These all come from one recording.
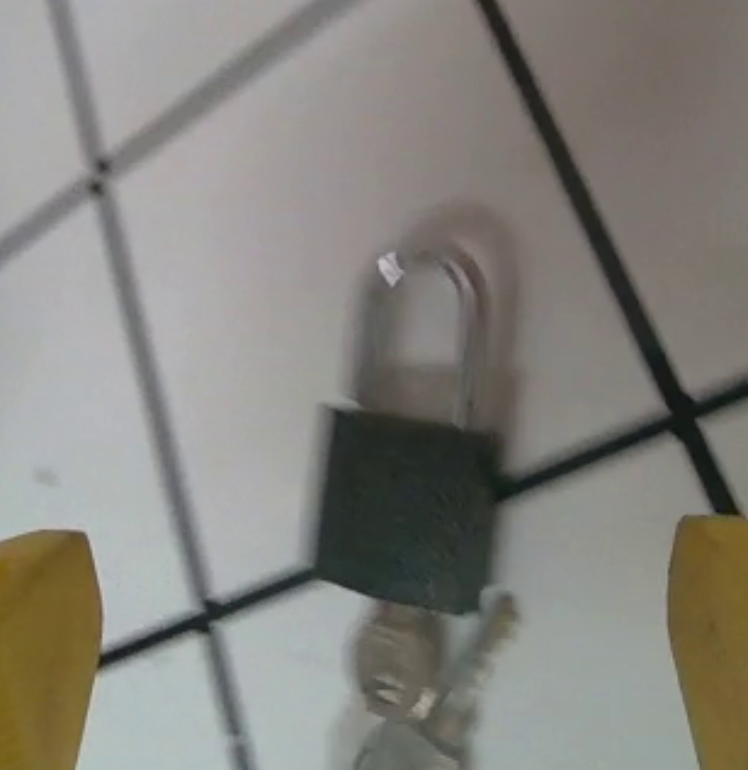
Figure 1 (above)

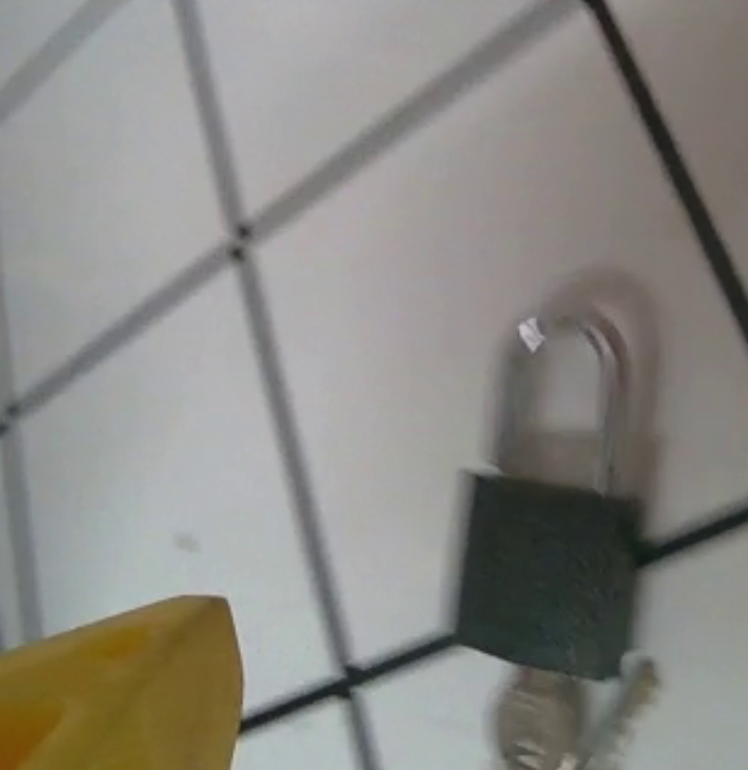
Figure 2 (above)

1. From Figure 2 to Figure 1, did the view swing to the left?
no
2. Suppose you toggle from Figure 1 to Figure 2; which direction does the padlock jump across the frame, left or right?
right
